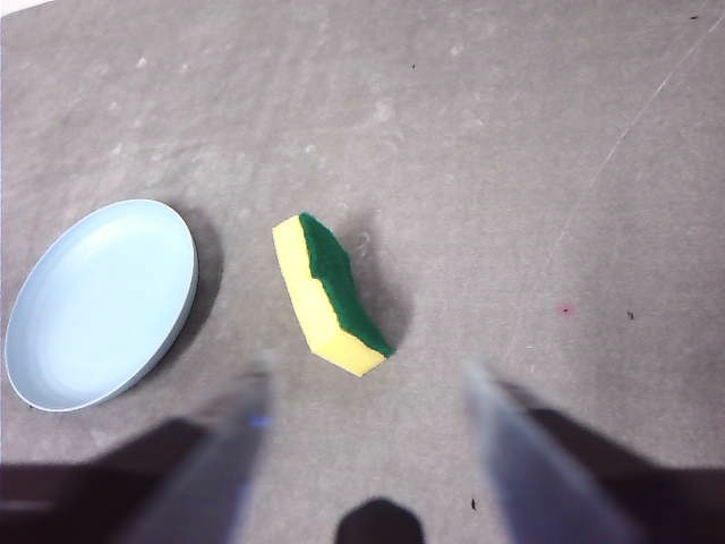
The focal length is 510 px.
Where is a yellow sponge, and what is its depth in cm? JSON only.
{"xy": [326, 292], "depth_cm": 31.8}
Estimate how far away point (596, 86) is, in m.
0.393
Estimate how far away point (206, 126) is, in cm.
53.6
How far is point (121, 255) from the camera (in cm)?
48.3
